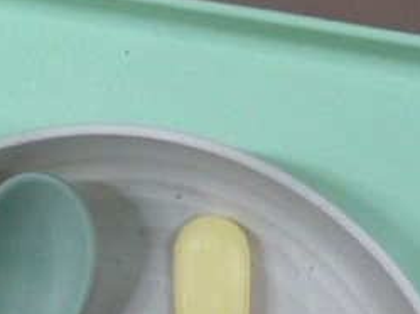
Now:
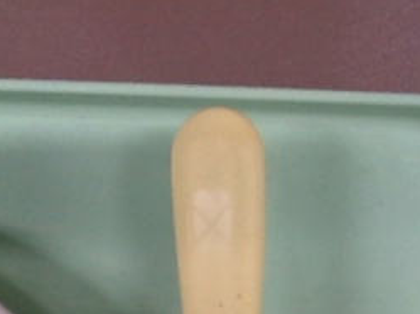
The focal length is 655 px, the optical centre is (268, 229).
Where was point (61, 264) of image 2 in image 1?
[398, 223]
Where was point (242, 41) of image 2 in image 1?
out of view
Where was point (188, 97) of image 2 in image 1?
out of view
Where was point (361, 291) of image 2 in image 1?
out of view
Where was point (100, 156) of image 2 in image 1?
out of view
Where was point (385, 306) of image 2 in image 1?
out of view
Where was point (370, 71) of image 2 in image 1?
out of view
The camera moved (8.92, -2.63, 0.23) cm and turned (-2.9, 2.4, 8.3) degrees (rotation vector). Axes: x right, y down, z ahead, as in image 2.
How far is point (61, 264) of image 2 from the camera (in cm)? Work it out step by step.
In image 1: (398, 223)
Lens distortion: small
Corrected for the turn = (398, 223) rotated by (2.9, -2.4, -8.3) degrees = (365, 173)
Disparity in x = 365 - 61 = 304 px
Pixels from centre = 365 - 268 = 97 px
Depth = (focal length * move right - pixels from centre * move ahead) / disparity = (655 * 8.92 - 97 * 0.23) / 304 = (5842.6 - 22.31) / 304 = 5820.29 / 304 = 19.1 cm
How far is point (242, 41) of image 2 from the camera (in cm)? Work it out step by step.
In image 1: out of view, so can't triangulate
Depth by eye ≈ 18.5 cm
